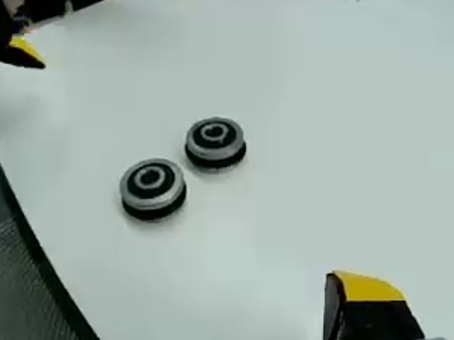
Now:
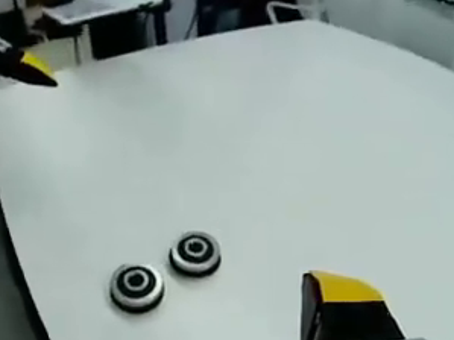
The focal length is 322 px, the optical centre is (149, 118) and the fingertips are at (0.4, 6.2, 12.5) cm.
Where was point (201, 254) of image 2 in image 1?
[222, 138]
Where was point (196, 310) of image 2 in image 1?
[227, 204]
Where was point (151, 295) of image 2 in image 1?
[169, 193]
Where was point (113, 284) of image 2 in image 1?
[123, 187]
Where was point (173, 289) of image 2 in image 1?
[194, 184]
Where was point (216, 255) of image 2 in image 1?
[240, 139]
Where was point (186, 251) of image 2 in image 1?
[204, 137]
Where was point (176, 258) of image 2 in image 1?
[194, 147]
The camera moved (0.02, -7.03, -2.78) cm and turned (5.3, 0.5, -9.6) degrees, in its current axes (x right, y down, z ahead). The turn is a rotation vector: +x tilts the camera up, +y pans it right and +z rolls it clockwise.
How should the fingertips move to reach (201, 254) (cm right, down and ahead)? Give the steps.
In image 1: (222, 138)
Lens distortion: too large to triangulate
Depth by eye ≈ 24.7 cm
Right of the camera ≈ 4.3 cm
Down from the camera ≈ 11.2 cm
Offset = (right, down, depth) - fingertips = (4.3, 11.2, 24.7) - (0.4, 6.2, 12.5) = (3.9, 5.0, 12.2) cm
Would the fingertips close on that exact spot? no
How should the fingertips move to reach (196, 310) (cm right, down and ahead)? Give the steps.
In image 1: (227, 204)
Lens distortion: too large to triangulate
Depth by eye ≈ 22.0 cm
Right of the camera ≈ 3.7 cm
Down from the camera ≈ 15.2 cm
Offset = (right, down, depth) - fingertips = (3.7, 15.2, 22.0) - (0.4, 6.2, 12.5) = (3.3, 9.0, 9.5) cm
Would the fingertips close on that exact spot? no
